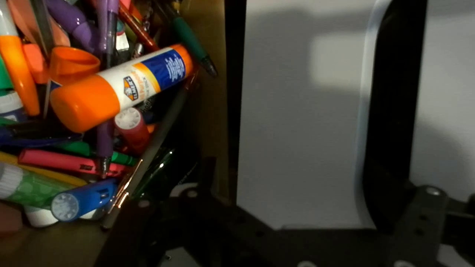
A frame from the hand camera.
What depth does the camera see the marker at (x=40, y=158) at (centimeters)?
17
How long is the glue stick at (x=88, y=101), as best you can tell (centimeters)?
10
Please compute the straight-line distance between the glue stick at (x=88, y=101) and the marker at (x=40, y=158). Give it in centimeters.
5
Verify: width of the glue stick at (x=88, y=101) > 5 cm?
no
